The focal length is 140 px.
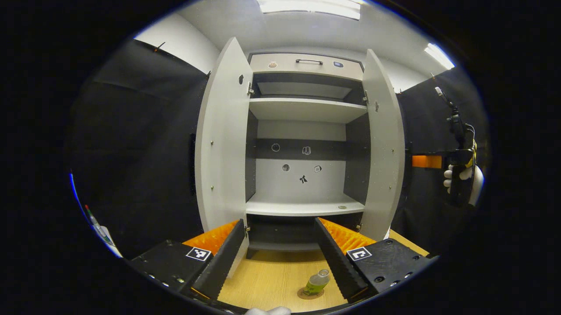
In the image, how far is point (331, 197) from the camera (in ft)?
2.063

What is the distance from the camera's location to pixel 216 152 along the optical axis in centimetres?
27.0

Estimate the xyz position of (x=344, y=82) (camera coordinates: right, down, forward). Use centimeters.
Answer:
(28.1, -38.3, 48.2)

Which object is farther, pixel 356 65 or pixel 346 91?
pixel 346 91

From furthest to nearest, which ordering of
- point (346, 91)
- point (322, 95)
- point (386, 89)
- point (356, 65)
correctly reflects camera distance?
point (322, 95) → point (346, 91) → point (356, 65) → point (386, 89)

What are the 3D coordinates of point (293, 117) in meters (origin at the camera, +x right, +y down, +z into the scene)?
(0.067, -0.230, 0.659)

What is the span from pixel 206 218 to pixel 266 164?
20.30 inches

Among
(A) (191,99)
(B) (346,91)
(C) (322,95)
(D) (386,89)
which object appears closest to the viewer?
(D) (386,89)

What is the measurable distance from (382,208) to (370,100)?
428 mm

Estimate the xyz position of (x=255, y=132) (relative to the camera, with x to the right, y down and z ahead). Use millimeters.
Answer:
(-121, -149, 665)

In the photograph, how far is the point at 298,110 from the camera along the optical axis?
1.815 feet

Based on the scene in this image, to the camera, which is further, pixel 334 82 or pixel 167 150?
pixel 167 150

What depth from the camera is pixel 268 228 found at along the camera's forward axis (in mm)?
623

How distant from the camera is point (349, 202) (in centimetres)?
53.1

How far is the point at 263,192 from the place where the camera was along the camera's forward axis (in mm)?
713

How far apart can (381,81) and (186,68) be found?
119.7 cm

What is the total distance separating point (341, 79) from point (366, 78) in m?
0.112

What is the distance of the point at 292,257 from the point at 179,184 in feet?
2.896

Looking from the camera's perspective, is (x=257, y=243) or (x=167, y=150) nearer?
(x=257, y=243)

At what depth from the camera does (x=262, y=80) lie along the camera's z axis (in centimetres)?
54.0

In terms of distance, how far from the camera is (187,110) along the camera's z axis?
822 mm

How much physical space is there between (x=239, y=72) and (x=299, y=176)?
591 millimetres

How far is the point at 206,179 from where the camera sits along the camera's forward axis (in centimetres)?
22.8
